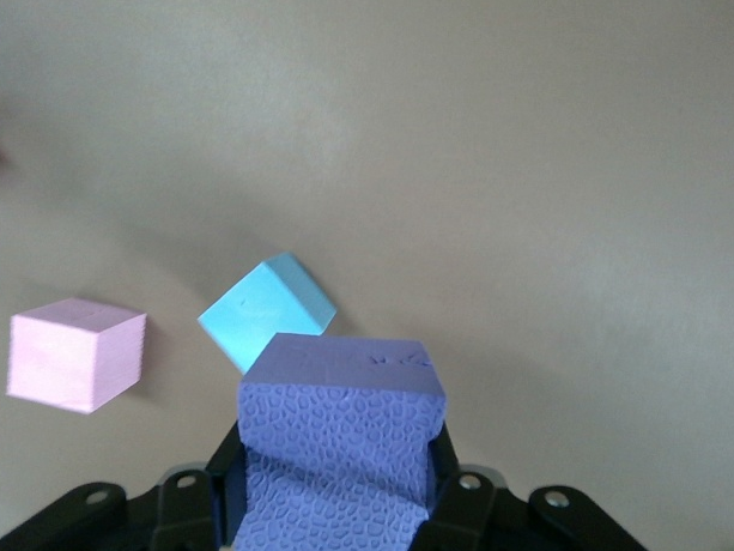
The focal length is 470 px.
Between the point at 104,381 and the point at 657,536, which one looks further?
the point at 657,536

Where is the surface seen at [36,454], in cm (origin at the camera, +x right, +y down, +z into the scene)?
(-29.0, 15.7, 40.3)

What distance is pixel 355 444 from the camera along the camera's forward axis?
0.14m

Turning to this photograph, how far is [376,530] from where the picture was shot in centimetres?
14.2

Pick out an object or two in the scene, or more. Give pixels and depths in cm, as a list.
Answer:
- pink block (77, 353): 31.8 cm
- light blue block (268, 310): 29.8 cm

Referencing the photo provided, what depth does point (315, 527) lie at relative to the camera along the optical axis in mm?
141

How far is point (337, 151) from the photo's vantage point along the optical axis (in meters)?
0.34

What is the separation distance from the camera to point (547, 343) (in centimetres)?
34.6

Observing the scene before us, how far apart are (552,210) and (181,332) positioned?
299 millimetres

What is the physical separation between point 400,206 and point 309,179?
2.75 inches

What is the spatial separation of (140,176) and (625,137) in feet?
1.16

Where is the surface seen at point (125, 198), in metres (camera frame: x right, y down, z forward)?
(-0.187, -0.060, 0.357)

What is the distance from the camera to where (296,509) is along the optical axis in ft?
0.46

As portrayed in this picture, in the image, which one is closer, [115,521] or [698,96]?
[115,521]

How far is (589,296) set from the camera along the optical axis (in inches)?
13.26

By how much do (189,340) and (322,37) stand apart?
0.25 m

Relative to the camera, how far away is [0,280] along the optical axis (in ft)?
1.24

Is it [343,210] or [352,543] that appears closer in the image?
[352,543]
